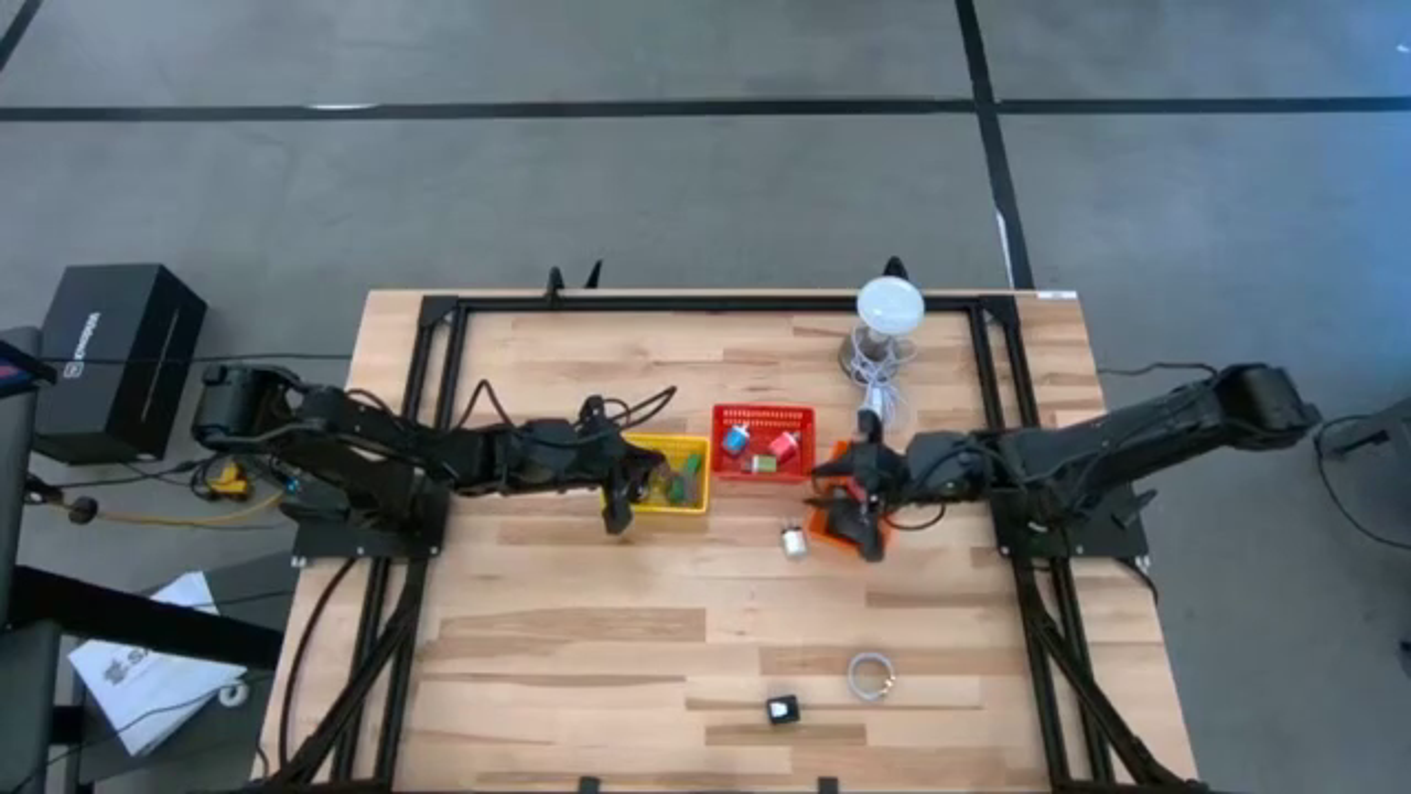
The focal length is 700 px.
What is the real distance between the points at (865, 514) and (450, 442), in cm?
49.3
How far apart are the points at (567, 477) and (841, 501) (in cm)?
33.5
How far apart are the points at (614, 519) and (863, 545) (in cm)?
29.8
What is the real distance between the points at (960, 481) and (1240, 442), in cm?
27.7
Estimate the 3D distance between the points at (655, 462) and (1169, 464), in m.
0.61
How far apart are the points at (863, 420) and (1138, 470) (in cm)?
31.9
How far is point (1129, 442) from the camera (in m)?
0.72
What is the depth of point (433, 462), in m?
0.79
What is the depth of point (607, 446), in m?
0.84
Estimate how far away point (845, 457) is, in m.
0.86
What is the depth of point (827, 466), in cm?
88.2
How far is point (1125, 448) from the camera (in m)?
0.73
